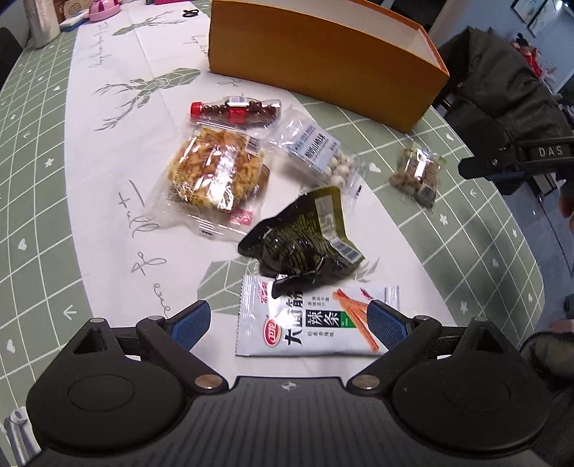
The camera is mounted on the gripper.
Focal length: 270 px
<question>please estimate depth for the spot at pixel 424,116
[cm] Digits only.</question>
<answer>36.1</answer>
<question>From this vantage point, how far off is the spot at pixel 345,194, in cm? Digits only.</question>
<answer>26.3</answer>
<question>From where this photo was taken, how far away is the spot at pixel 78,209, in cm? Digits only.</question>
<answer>20.1</answer>
